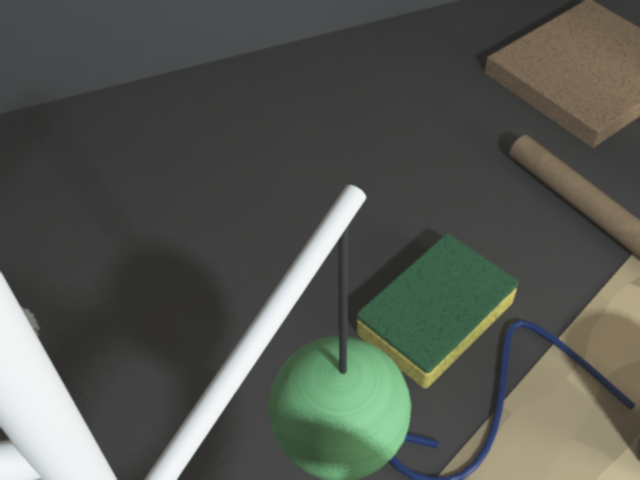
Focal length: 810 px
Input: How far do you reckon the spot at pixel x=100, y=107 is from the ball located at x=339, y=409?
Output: about 22.3 inches
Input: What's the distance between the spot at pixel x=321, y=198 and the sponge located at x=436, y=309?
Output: about 6.7 inches
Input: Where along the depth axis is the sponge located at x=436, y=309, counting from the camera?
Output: about 24.6 inches
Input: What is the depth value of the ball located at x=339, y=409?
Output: about 13.7 inches
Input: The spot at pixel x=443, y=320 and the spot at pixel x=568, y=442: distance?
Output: about 4.9 inches
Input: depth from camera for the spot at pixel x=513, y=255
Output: about 27.2 inches
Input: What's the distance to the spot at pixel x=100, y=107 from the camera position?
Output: about 32.3 inches
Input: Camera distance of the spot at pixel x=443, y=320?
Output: about 24.3 inches
